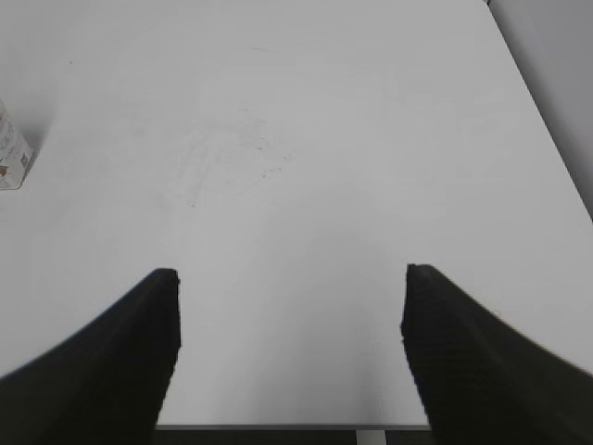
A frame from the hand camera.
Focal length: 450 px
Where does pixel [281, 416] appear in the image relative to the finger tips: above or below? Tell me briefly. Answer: Pixel [281, 416] appears below the finger tips in the image.
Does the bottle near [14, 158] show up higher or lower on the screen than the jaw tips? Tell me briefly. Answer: The bottle near [14, 158] is higher in the picture.
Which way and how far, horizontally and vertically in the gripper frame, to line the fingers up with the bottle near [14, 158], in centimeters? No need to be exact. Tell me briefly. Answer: Go 26 centimeters to the left and 6 centimeters down.
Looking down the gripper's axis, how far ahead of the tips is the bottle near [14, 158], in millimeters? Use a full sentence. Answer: Depth-wise, along the approach, the bottle near [14, 158] lies in front of the fingers by 316 millimeters.
